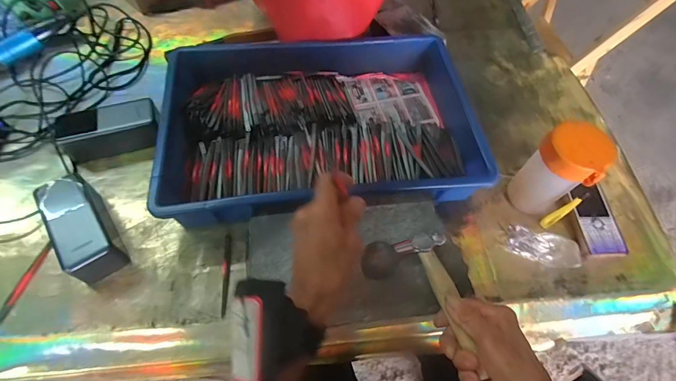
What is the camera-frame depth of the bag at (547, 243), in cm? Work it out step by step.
Edge pixels: (505, 238), (581, 258)
Physical size across the line of sight ~ 10.4 cm
Apparent size = sqrt((581 - 505)**2 + (258 - 238)**2) = 79 px
Focal length ~ 350 px
Distance from the camera = focal length * physical size / apparent size = 350 * 10.4 / 79 = 46.1 cm
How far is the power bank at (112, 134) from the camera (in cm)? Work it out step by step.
Edge pixels: (56, 140), (157, 117)
Physical size across the line of sight ~ 14.9 cm
Apparent size = sqrt((157 - 56)**2 + (140 - 117)**2) = 104 px
Distance from the camera = focal length * physical size / apparent size = 350 * 14.9 / 104 = 50.1 cm
